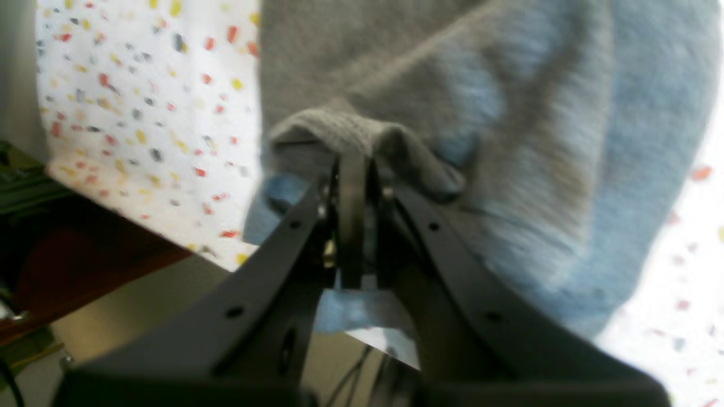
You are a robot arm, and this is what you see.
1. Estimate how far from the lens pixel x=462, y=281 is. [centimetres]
approx. 6.5 cm
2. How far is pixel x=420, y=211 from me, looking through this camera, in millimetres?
approx. 90 mm
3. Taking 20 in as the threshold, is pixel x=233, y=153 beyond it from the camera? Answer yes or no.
no
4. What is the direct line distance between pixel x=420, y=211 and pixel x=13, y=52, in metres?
approx. 0.503 m
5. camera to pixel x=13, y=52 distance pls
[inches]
approx. 13.2 in
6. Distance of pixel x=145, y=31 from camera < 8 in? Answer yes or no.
no
